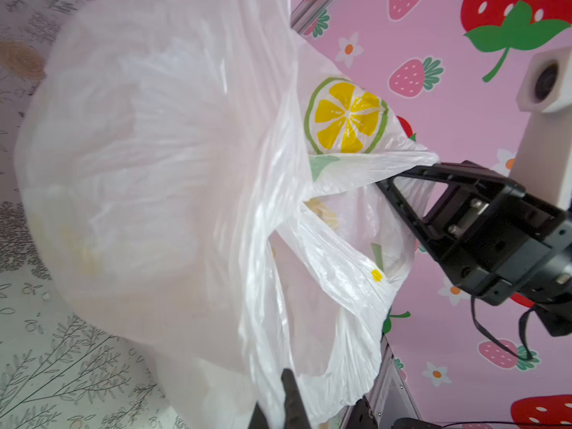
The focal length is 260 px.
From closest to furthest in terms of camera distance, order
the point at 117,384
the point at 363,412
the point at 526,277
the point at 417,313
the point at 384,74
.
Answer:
1. the point at 526,277
2. the point at 117,384
3. the point at 363,412
4. the point at 384,74
5. the point at 417,313

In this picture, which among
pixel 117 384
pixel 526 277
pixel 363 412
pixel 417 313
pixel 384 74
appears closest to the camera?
pixel 526 277

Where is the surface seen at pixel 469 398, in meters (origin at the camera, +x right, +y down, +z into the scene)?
(0.434, 0.408, 0.597)

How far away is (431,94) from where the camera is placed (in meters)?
0.539

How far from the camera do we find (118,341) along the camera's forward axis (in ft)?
0.788

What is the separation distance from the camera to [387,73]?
0.575m

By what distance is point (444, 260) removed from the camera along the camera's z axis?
0.624 feet

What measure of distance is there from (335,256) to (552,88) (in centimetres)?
15.9

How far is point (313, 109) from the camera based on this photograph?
177 mm

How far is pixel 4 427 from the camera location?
0.170 m

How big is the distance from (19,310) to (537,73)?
1.329ft

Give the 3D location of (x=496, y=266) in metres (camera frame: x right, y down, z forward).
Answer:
(0.128, 0.030, 0.161)

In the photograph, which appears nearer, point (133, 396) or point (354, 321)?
point (354, 321)

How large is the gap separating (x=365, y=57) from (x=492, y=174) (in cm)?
50.9

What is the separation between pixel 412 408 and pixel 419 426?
14.42 inches

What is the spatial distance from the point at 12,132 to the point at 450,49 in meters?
0.659

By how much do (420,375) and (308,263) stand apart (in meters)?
0.713

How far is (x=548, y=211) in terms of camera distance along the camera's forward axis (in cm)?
16.5

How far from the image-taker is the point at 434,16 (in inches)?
20.50

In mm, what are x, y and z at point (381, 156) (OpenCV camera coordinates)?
(61, -34, 171)

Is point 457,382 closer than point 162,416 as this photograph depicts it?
No

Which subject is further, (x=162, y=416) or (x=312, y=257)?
(x=162, y=416)

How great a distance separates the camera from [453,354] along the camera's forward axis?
599mm
